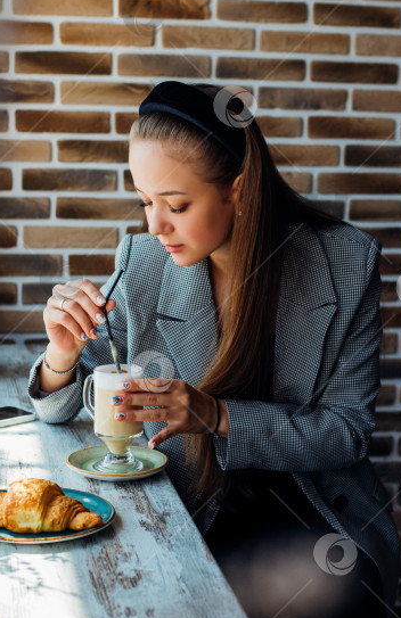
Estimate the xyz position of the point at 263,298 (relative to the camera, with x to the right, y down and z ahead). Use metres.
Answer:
(0.13, -0.02, 1.64)

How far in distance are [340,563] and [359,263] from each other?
2.01 feet

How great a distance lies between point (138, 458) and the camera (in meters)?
1.37

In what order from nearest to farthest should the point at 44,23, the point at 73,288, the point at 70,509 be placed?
1. the point at 70,509
2. the point at 73,288
3. the point at 44,23

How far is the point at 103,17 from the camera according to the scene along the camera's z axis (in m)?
2.17

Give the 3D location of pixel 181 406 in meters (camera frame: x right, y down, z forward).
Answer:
(-0.03, 0.17, 1.38)

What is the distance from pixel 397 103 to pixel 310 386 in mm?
1107

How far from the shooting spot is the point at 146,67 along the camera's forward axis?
2.20 meters

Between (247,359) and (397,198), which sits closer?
(247,359)

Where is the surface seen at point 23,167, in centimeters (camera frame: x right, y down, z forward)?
(-49, -39, 221)

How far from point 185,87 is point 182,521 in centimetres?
89

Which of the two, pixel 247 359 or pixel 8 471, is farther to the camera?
pixel 247 359

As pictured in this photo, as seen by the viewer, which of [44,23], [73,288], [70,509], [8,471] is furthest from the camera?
[44,23]

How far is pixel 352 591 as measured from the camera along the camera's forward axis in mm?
1462

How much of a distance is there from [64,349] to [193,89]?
58 centimetres

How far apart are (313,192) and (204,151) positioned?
2.74 ft

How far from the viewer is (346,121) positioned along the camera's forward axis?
231cm

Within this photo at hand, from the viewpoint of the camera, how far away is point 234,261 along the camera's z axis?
1.64m

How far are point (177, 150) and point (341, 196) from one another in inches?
35.9

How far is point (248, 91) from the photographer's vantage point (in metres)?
2.22

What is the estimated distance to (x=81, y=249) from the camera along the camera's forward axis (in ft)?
7.41

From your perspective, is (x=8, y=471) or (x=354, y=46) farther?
(x=354, y=46)

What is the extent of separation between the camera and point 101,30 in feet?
7.14
